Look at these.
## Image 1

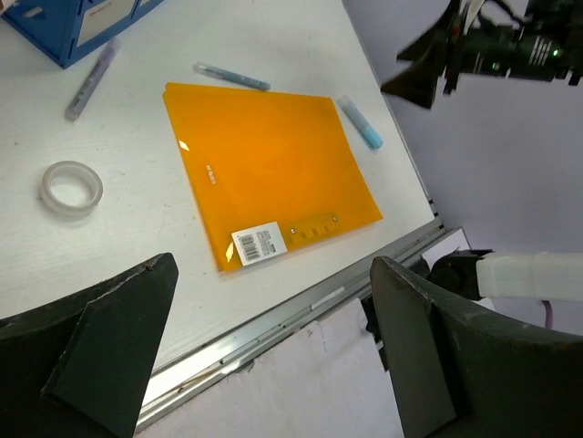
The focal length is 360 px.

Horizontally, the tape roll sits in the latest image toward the left.
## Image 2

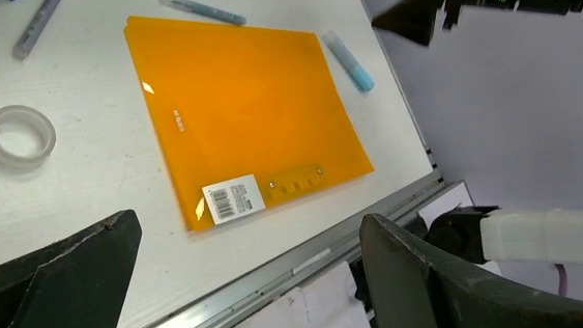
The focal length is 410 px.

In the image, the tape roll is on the left.
